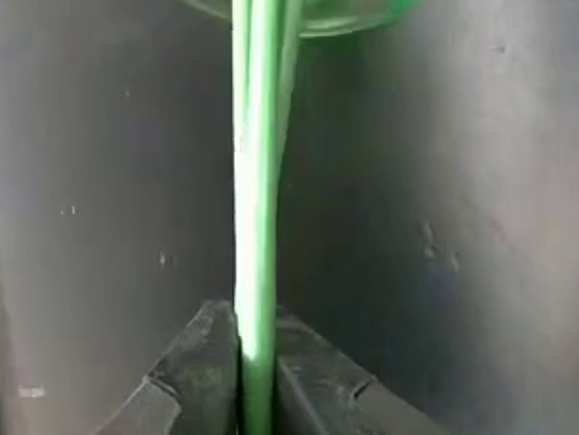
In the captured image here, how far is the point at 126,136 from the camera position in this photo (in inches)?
6.14

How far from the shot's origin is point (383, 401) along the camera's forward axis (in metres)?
0.071

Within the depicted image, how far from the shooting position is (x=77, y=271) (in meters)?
0.157

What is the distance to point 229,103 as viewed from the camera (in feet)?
0.499

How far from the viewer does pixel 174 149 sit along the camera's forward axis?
154 millimetres

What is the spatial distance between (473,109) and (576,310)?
0.047 m

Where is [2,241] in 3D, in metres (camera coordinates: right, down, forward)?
(-0.080, 0.007, 0.161)

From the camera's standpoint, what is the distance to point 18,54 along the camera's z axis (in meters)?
0.163

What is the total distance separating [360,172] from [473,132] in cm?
2.5

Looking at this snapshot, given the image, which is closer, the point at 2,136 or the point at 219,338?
the point at 219,338

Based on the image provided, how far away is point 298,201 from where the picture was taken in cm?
14.8

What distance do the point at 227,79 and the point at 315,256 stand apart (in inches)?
1.90

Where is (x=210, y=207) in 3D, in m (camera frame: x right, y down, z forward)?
(-0.020, -0.003, 0.152)

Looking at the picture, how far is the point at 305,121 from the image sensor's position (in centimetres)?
14.9

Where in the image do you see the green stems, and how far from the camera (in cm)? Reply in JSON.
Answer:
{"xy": [246, 308], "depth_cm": 8.6}

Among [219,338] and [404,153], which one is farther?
[404,153]

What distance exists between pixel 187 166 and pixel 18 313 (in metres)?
0.063

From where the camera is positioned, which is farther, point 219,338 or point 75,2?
point 75,2
